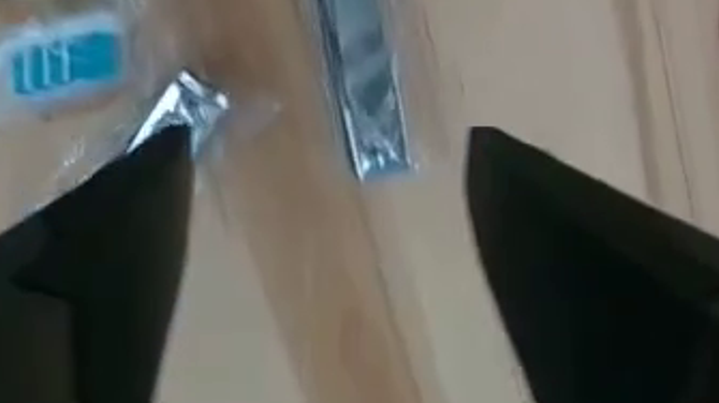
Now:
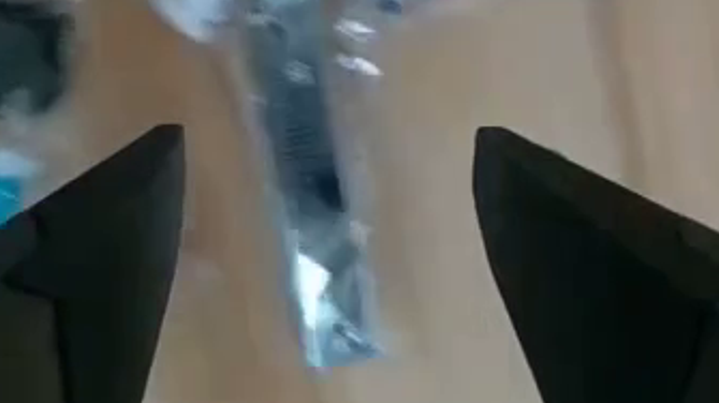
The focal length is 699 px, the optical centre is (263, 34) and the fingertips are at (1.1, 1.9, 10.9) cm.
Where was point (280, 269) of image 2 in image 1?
[328, 101]
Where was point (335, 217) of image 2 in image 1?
[372, 60]
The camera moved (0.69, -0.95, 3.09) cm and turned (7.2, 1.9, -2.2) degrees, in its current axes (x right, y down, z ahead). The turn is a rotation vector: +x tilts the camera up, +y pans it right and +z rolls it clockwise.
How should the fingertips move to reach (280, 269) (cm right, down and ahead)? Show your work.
In image 1: (328, 101)
Lens distortion: small
Without the rotation = (328, 101) rotated by (-7.2, -1.9, 2.2) degrees = (301, 193)
Shift in y = 193 - 269 = -76 px
Pixels from centre = 193 - 34 = 159 px
Depth = (focal length · move down - pixels from centre · move ahead) / shift = (699 · (-0.95) - 159 · 3.09) / (-76) = (-664.05 - 491.31) / (-76) = -1155.36 / (-76) = 15.2 cm
Right of the camera = (x - centre x) · depth / focal length = (280 - 263) · 15.2 / 699 = 0.4 cm
Down from the camera = (y - centre y) · depth / focal length = (269 - 34) · 15.2 / 699 = 5.1 cm
From the fingertips = (right, down, depth) - fingertips = (0.4, 5.1, 15.2) - (1.1, 1.9, 10.9) = (-0.7, 3.2, 4.3) cm
Would closing now pinch that exact spot? no
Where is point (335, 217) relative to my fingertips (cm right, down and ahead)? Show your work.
In image 1: (372, 60)
Lens distortion: small
Without the rotation = (372, 60) rotated by (-7.2, -1.9, 2.2) degrees = (347, 152)
Shift in y = 152 - 217 = -65 px
Pixels from centre = 152 - 34 = 118 px
Depth = (focal length · move down - pixels from centre · move ahead) / shift = (699 · (-0.95) - 118 · 3.09) / (-65) = (-664.05 - 364.62) / (-65) = -1028.67 / (-65) = 15.8 cm
Right of the camera = (x - centre x) · depth / focal length = (335 - 263) · 15.8 / 699 = 1.6 cm
Down from the camera = (y - centre y) · depth / focal length = (217 - 34) · 15.8 / 699 = 4.1 cm
From the fingertips = (right, down, depth) - fingertips = (1.6, 4.1, 15.8) - (1.1, 1.9, 10.9) = (0.5, 2.2, 4.9) cm
Would closing now pinch that exact spot? no
